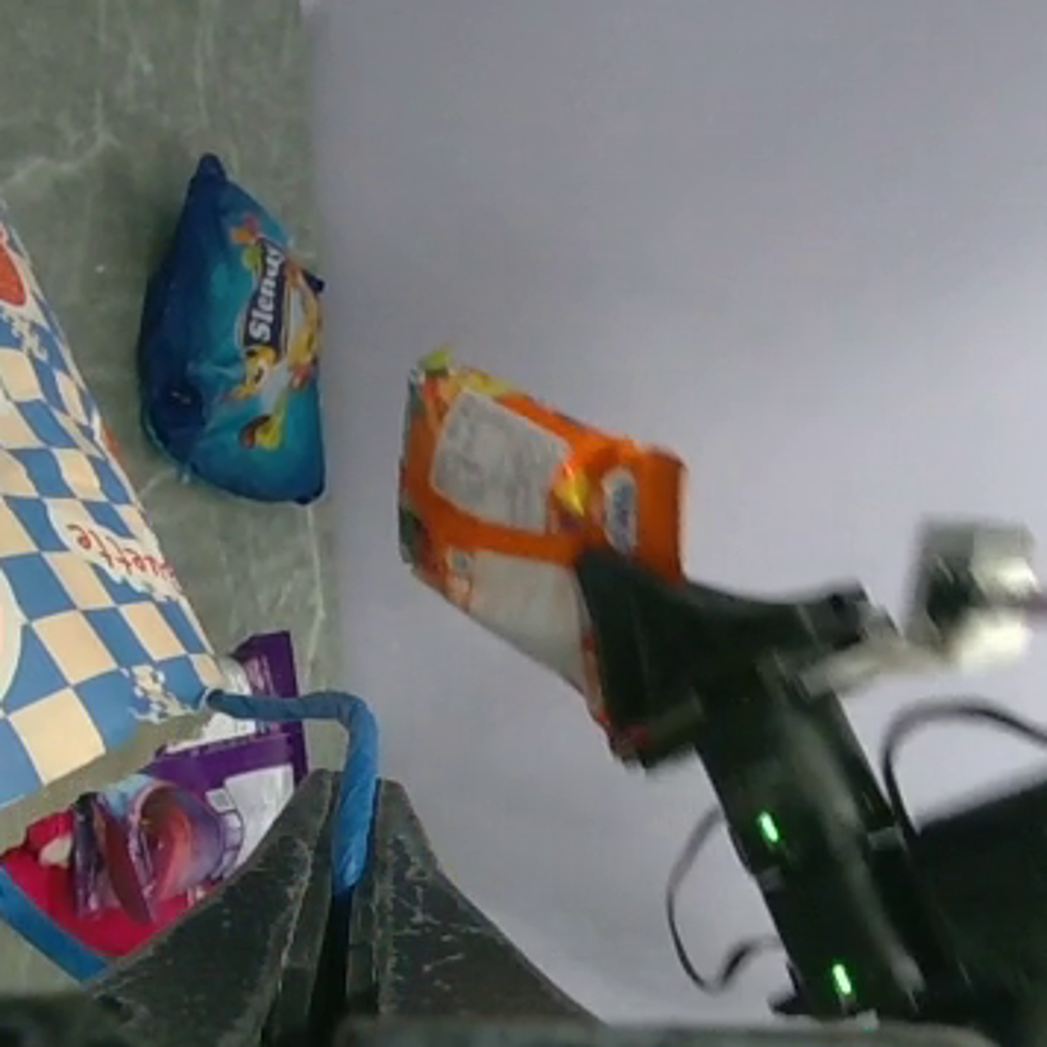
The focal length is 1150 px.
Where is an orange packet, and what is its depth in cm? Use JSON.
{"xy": [511, 488], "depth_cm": 49.5}
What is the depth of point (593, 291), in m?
0.839
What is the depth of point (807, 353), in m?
0.787
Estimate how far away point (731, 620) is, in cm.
42.3
